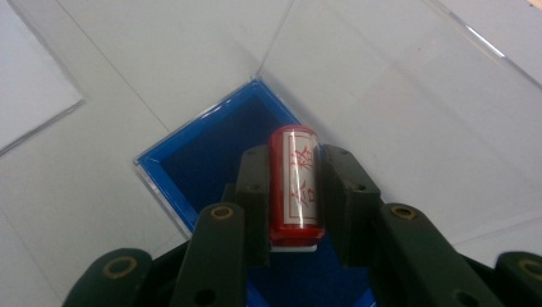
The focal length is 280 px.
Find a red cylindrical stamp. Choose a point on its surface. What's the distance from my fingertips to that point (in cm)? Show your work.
Where the fingertips would meet: pixel (292, 169), depth ≈ 11.2 cm
Red cylindrical stamp: pixel (295, 230), depth ≈ 8.5 cm
Forward = object depth − fingertip depth = 8.5 − 11.2 = -2.7 cm
Right of the fingertips ≈ -0.1 cm
Down from the fingertips ≈ 1.7 cm
Total distance = √(forward² + right² + down²) = √((-2.7)² + (-0.1)² + 1.7²) = 3.2 cm
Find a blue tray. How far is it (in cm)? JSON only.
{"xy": [188, 165], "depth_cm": 14.6}
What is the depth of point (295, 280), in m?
0.134
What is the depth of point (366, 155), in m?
0.175
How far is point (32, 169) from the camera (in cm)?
15.3
